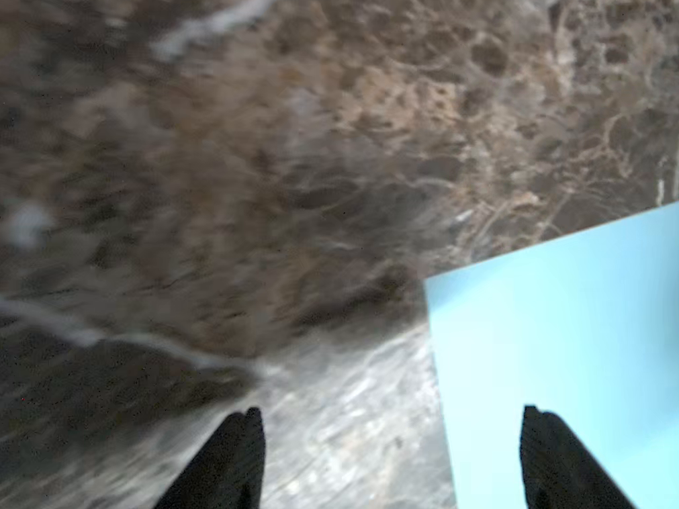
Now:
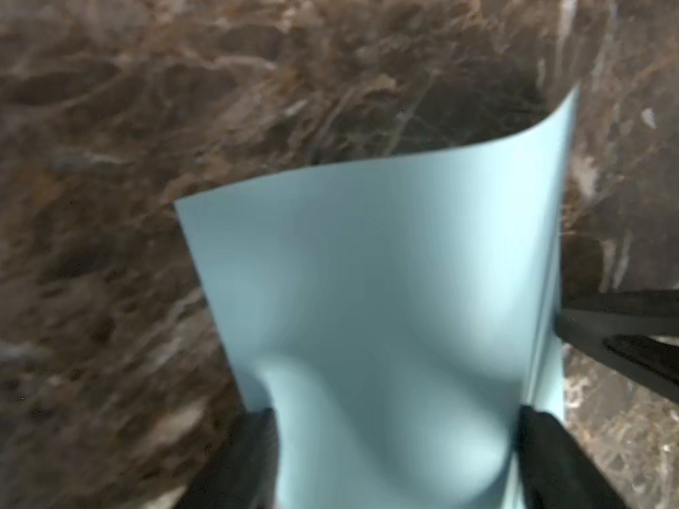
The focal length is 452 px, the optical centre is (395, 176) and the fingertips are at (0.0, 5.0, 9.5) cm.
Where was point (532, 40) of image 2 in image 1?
[653, 166]
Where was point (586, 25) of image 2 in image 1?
out of view
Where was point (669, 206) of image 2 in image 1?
out of view
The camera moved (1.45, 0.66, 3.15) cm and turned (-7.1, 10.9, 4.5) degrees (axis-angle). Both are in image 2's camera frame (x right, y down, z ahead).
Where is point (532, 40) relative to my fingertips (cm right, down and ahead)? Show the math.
Same point in image 1: (653, 166)
Lens distortion: small, but non-square pixels can throw off triangulation
Estimated depth ≈ 11.3 cm
Right of the camera ≈ 3.4 cm
Down from the camera ≈ -3.2 cm
From the fingertips = (right, down, depth) − fingertips = (3.4, -3.2, 11.3) − (0.0, 5.0, 9.5) = (3.4, -8.2, 1.8) cm
Would the fingertips close on that exact spot? no
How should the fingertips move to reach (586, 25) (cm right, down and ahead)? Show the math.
Same point in image 1: out of view, so can't triangulate
Estimated depth ≈ 12.1 cm
Right of the camera ≈ 5.1 cm
Down from the camera ≈ -3.8 cm
From the fingertips = (right, down, depth) − fingertips = (5.1, -3.8, 12.1) − (0.0, 5.0, 9.5) = (5.1, -8.8, 2.6) cm
Would the fingertips close on that exact spot? no
